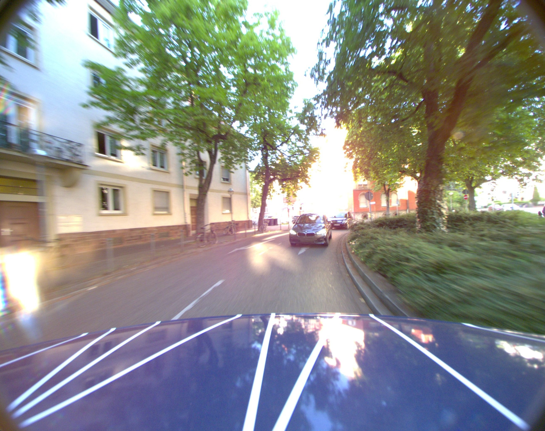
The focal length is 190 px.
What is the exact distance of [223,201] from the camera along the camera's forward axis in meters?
18.8

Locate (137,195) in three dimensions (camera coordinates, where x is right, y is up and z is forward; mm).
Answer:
(-8251, 1348, 11580)

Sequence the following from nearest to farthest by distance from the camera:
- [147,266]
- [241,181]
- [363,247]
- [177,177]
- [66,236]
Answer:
[363,247], [147,266], [66,236], [177,177], [241,181]

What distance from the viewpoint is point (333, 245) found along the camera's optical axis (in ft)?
31.8

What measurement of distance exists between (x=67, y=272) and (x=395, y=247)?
9.83m

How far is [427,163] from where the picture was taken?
20.5ft

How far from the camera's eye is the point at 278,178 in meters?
21.7

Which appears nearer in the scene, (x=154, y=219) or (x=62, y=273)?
(x=62, y=273)

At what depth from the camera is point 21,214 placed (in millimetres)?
7372

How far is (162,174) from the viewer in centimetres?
1321

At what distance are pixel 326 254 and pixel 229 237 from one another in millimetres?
8823

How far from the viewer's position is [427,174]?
21.1 feet

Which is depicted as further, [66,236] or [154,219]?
[154,219]

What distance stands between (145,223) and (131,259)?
4818 mm

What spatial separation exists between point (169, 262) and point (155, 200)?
7.42 meters

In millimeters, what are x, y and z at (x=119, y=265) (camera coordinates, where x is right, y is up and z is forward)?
(-5734, -1762, 7143)

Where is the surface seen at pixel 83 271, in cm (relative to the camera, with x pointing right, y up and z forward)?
(-626, -178, 632)

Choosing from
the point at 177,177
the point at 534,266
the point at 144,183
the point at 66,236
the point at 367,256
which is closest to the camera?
the point at 534,266

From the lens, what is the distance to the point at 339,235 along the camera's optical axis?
13729 mm

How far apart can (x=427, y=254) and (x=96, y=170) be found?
13.6m

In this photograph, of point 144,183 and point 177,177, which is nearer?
point 144,183

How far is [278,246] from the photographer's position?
9.90 meters

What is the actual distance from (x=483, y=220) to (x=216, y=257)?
1092cm
